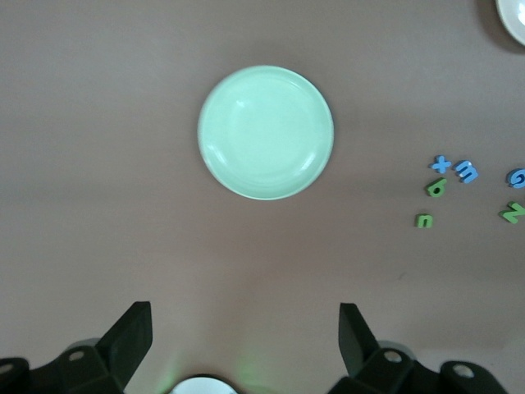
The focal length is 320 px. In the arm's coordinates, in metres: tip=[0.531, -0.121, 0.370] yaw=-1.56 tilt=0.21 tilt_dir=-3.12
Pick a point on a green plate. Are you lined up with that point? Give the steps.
Green plate: pixel (267, 125)
Where the gripper would land: (257, 170)
Offset right in the image ≈ 0.016 m
Offset up in the image ≈ 0.073 m
Image right, in the arm's axes = (cos(yaw), sin(yaw)) = (cos(-1.56), sin(-1.56)) = (0.011, -1.000)
Image up, in the arm's axes = (-sin(yaw), cos(yaw)) = (1.000, 0.011)
Move = offset right × image right + offset up × image up = 0.016 × (0.011, -1.000) + 0.073 × (1.000, 0.011) = (0.073, -0.015) m
Target = tip + move = (0.531, -0.121) + (0.073, -0.015) = (0.604, -0.136) m
Length of the move = √(0.073² + (-0.015)²) = 0.075 m
Lined up (within 0.02 m)? 0.075 ≥ 0.02, so no
